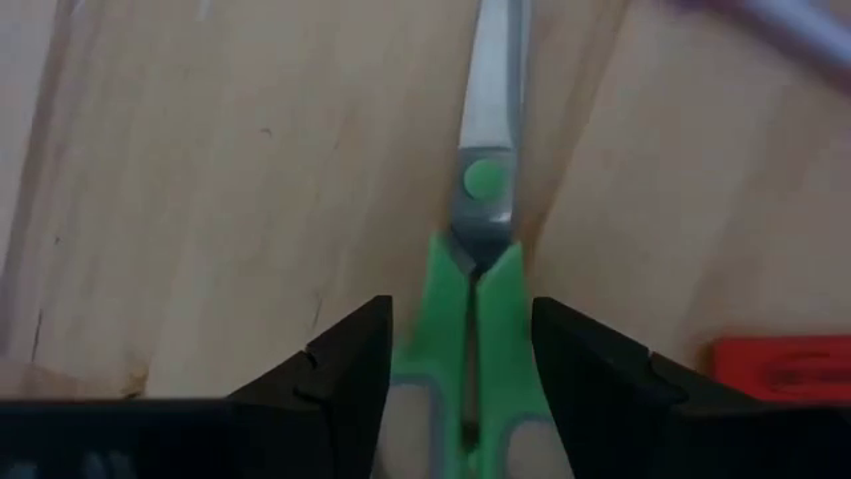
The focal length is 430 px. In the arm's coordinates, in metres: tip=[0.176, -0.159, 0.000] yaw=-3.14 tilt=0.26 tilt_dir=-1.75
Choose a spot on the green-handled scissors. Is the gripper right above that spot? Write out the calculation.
Green-handled scissors: pixel (474, 280)
Where the gripper would land: (464, 312)
Offset right in the picture ≈ 0.002 m
Offset up in the picture ≈ 0.008 m
Picture right, in the arm's axes = (cos(yaw), sin(yaw)) = (cos(-3.14), sin(-3.14)) = (-1.000, -0.002)
Picture up, in the arm's axes = (-sin(yaw), cos(yaw)) = (0.002, -1.000)
Move = offset right × picture right + offset up × picture up = 0.002 × (-1.000, -0.002) + 0.008 × (0.002, -1.000) = (-0.002, -0.008) m
Target = tip + move = (0.176, -0.159) + (-0.002, -0.008) = (0.174, -0.167) m
Distance to move = √((-0.002)² + (-0.008)²) = 0.008 m
Lined up (within 0.02 m)? 0.008 < 0.02, so yes
